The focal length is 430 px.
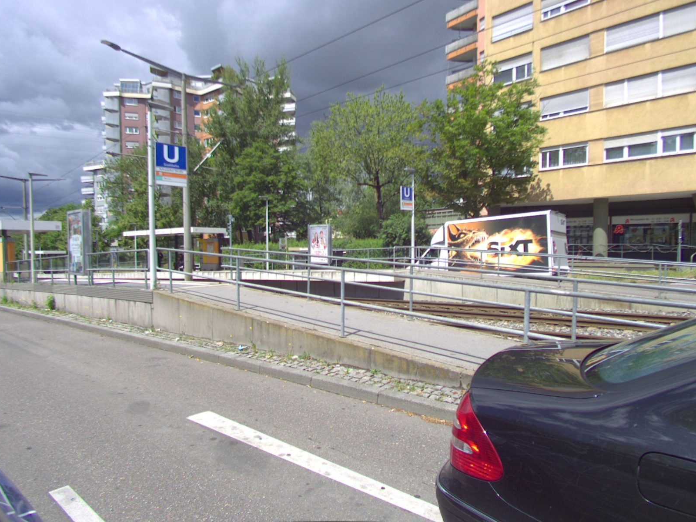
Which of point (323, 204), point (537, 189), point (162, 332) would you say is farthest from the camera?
point (323, 204)

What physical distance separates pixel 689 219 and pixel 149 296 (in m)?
27.2

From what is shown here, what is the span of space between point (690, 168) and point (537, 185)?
6.91 meters

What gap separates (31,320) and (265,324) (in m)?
10.5

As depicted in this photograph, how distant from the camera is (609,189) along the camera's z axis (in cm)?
2290

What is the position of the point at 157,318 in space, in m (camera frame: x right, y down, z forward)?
(-3.99, 1.16, 8.98)

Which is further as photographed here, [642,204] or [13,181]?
[13,181]

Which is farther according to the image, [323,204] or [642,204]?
[323,204]

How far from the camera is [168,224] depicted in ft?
176

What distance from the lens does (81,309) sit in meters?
12.1

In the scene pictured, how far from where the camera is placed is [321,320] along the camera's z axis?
6725 millimetres

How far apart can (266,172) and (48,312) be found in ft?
124

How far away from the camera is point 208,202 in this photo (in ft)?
167

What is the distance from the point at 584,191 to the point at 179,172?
21715 mm

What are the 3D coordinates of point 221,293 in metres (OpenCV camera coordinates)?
(-2.69, 0.68, 9.17)

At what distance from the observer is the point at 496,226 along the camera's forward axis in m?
17.8

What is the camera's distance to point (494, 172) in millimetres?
23288

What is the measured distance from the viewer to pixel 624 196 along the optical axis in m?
23.4

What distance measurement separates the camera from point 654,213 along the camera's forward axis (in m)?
24.8

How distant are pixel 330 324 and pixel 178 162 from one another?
5.69m

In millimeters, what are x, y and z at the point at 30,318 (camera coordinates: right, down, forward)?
(-10140, 1771, 13551)

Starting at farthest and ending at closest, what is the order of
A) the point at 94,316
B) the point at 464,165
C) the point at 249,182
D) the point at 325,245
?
the point at 249,182, the point at 464,165, the point at 325,245, the point at 94,316

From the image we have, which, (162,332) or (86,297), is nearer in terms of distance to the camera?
(162,332)
